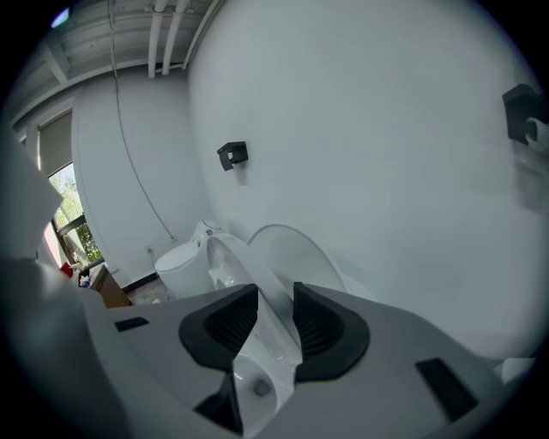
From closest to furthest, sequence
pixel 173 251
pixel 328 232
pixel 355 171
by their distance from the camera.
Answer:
pixel 355 171 → pixel 328 232 → pixel 173 251

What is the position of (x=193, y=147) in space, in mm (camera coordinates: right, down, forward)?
(-990, -894, 1320)

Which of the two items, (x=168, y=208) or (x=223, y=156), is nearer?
(x=223, y=156)

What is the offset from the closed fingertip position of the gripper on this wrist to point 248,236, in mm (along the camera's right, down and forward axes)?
(-194, 76, 888)

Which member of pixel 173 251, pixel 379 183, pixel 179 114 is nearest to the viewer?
pixel 379 183

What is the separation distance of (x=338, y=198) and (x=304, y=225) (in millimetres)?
188

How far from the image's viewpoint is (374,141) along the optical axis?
24.8 centimetres

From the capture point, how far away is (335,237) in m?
0.44

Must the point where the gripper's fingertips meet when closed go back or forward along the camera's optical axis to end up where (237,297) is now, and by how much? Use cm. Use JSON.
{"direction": "back", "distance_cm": 2.8}

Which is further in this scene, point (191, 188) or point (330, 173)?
point (191, 188)

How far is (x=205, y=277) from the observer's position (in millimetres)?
924

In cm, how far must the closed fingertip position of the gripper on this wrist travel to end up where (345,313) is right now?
6.8

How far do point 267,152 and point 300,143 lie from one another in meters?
0.18

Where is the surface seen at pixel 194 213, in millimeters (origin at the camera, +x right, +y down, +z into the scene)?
(-1002, -84, 1479)

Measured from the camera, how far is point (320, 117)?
0.32 meters

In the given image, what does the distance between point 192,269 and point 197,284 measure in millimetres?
158

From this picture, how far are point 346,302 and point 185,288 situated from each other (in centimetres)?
119.9

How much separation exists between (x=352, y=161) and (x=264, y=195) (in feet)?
1.46

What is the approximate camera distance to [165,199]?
48.46 inches

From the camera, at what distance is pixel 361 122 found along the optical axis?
0.25 metres

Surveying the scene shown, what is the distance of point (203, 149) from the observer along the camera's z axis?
1117 mm

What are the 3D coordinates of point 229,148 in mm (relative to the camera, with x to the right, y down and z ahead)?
(-227, -363, 594)

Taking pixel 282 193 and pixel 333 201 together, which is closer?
pixel 333 201

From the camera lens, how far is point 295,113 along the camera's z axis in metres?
0.37

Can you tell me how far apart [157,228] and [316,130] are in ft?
5.82

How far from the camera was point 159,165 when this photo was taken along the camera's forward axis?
1.12m

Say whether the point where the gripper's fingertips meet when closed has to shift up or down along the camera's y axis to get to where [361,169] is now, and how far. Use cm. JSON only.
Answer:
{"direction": "up", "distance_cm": 19.0}
